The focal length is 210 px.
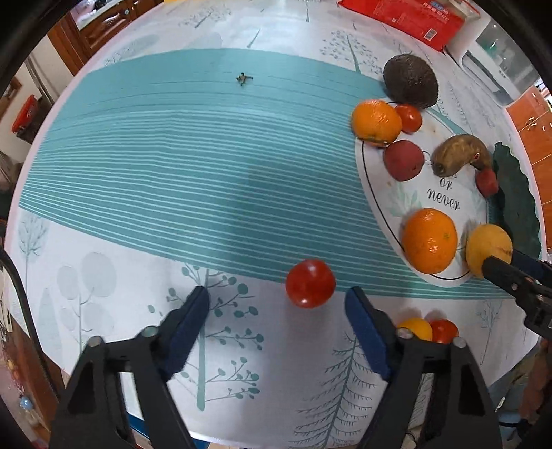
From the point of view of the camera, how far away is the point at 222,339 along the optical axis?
0.389ft

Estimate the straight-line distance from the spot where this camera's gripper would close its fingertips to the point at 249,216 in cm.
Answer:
4.9

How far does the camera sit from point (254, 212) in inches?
5.31

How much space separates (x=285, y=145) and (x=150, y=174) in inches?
4.04

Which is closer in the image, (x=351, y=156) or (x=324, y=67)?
(x=351, y=156)

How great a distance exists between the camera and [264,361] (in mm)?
118

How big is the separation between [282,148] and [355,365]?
16.5cm

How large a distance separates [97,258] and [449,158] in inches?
12.07

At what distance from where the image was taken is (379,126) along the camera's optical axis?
0.124m

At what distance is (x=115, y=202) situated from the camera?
12.7 cm

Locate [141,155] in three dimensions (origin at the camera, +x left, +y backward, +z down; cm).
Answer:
(10.6, -13.6, -6.2)

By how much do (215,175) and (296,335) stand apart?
118mm

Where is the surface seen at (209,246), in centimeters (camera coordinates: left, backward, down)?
(4.1, -12.8, 0.7)

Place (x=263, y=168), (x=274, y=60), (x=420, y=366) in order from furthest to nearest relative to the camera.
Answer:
(x=274, y=60)
(x=263, y=168)
(x=420, y=366)

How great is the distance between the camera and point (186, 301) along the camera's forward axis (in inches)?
3.62

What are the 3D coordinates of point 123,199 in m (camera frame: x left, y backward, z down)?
(0.113, -0.128, -0.026)

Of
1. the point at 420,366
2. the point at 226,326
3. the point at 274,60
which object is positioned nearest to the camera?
the point at 420,366

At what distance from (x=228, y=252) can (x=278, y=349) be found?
70 mm

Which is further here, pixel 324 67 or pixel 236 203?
pixel 324 67

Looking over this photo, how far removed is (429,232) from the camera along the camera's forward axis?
110 mm

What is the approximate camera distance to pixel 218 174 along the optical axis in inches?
5.41

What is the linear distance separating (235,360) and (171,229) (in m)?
0.095

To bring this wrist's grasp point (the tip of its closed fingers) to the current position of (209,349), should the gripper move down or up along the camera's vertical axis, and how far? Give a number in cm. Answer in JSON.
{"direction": "down", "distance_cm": 3.9}

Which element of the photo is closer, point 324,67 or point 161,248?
point 161,248

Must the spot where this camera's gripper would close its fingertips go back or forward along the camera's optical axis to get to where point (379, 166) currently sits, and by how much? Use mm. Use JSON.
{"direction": "forward", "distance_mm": 20}

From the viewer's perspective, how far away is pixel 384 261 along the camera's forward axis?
0.447 ft

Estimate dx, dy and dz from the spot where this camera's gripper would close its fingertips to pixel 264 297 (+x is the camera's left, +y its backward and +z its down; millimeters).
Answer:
(6, 5, 4)
